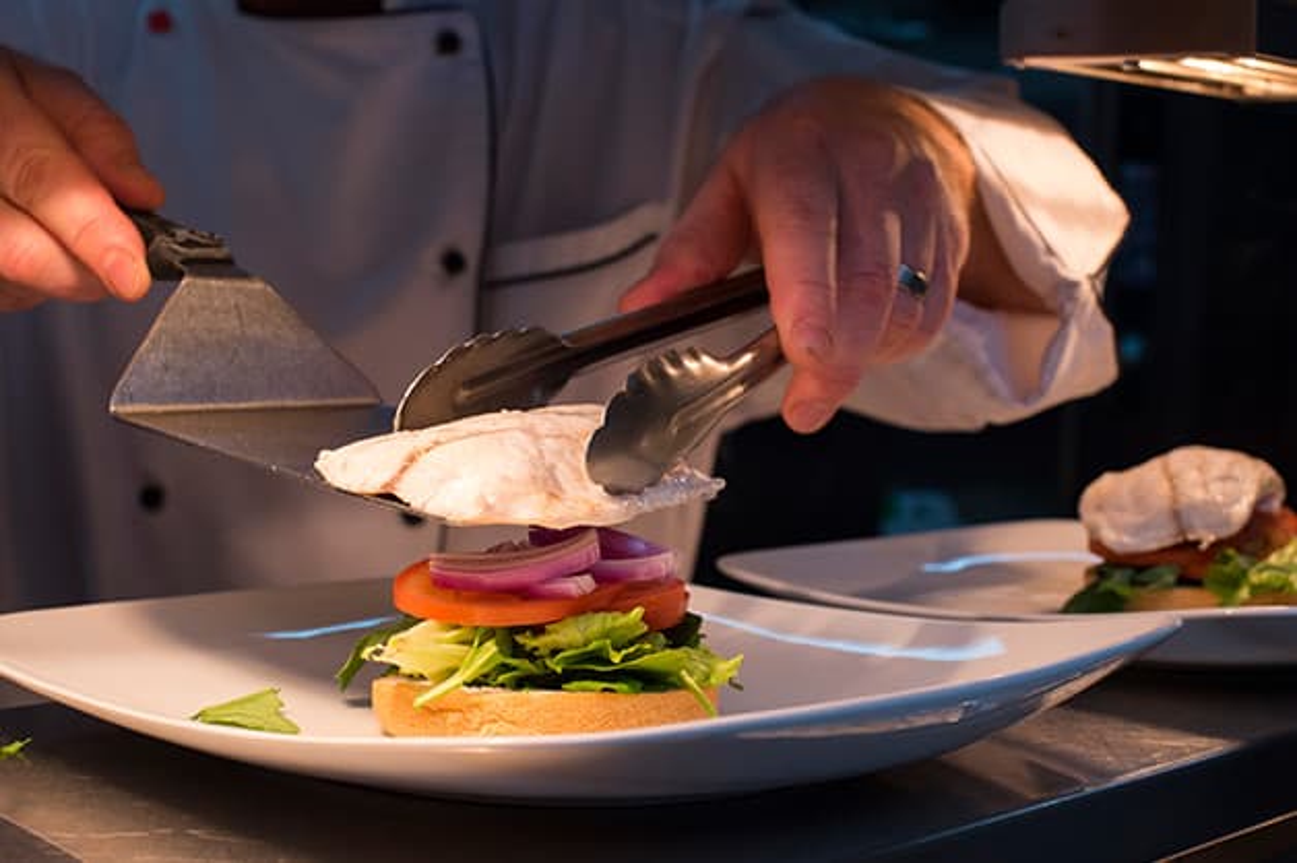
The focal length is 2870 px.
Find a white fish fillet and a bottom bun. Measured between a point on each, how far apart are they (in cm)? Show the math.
White fish fillet: pixel (502, 471), depth ~ 84.9 cm
Bottom bun: pixel (525, 709), depth ~ 87.8 cm
Gap across the image ~ 7.3 cm
Depth gap = 87.8 - 84.9 = 2.9 cm
Straight-line distance = sqrt(gap across the image**2 + depth gap**2) = sqrt(7.3**2 + 2.9**2) = 7.9 cm
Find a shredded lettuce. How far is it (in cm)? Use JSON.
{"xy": [554, 655], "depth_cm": 88.6}
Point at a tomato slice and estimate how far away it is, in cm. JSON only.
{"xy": [529, 608], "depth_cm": 89.2}
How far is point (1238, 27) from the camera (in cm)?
88.8
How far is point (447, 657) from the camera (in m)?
0.896
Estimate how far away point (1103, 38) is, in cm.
89.7
